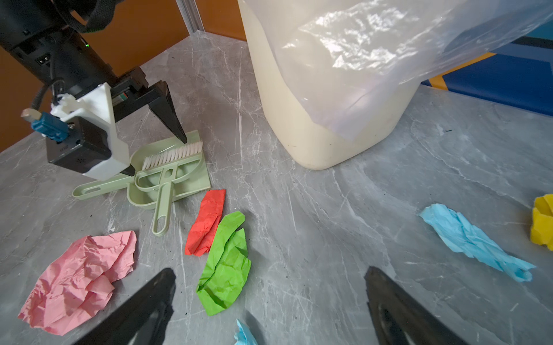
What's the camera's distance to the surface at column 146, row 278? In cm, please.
24.3 cm
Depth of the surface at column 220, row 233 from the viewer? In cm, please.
24.4 cm
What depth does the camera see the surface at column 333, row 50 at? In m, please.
0.117 m
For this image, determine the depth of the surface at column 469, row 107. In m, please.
0.324 m
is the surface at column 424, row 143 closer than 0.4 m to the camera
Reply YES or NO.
YES
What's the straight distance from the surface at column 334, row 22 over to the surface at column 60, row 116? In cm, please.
24.2 cm
